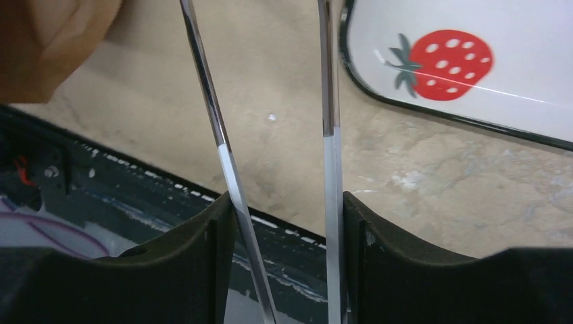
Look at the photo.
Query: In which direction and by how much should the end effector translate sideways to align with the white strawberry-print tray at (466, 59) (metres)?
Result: 0.115 metres to the right
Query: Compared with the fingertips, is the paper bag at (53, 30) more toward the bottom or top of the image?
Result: top
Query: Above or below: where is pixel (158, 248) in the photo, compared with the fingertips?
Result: below
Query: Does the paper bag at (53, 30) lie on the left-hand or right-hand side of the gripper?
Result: left
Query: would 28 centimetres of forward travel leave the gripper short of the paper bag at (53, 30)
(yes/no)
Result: no
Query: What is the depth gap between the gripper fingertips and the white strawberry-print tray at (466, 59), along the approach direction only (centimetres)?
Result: about 8.9 centimetres
